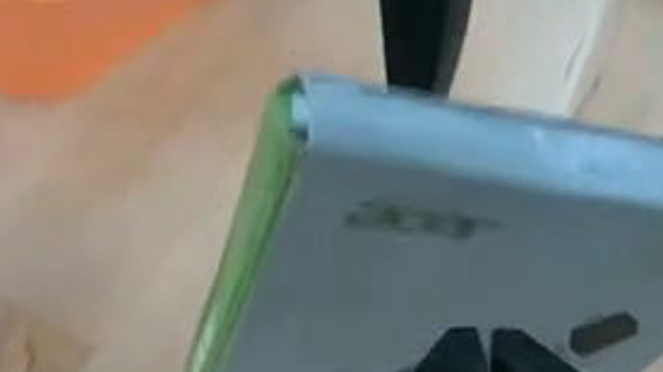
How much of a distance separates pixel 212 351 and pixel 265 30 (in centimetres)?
15.8

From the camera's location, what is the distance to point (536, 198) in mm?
99

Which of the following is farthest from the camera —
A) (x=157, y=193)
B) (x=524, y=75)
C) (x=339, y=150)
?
(x=524, y=75)

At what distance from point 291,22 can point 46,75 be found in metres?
0.087

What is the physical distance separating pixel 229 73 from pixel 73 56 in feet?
0.168

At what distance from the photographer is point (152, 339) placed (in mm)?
191

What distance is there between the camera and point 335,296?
0.362ft

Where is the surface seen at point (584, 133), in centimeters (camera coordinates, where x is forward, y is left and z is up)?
(10.3, -3.5, 0.7)

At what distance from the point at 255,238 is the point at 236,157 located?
5.06 inches

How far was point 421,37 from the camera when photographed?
0.111 m

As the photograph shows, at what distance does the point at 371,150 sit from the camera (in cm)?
9.2

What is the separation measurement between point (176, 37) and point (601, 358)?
0.166 metres

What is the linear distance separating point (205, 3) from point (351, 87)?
6.69 inches

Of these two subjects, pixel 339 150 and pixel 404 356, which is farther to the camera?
pixel 404 356

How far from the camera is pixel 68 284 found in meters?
0.191

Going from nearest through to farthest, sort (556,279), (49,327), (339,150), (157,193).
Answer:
(339,150)
(556,279)
(49,327)
(157,193)

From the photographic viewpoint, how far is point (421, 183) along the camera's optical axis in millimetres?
95

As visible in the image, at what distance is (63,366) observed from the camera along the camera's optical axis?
180 millimetres

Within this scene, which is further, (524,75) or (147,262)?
(524,75)

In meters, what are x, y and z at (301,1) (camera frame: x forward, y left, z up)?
(0.273, 0.009, 0.063)

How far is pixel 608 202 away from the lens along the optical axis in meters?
0.100

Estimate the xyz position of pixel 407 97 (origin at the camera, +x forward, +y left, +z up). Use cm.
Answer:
(9.8, -1.0, 1.1)

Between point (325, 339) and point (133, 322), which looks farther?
point (133, 322)
